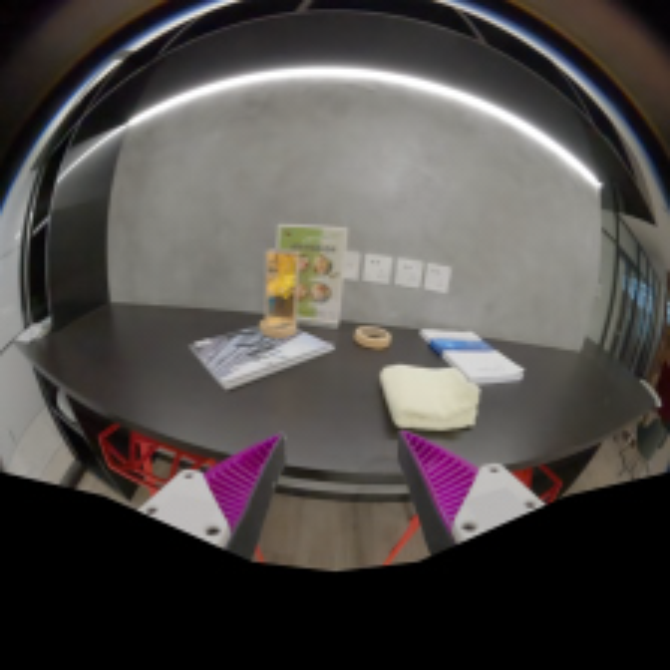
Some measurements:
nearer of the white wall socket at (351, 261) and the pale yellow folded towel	The pale yellow folded towel.
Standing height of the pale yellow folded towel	0.060 metres.
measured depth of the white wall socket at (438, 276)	0.813 metres.
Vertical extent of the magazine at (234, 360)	0.016 metres.
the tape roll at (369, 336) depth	0.776 metres.
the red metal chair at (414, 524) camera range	0.636 metres.
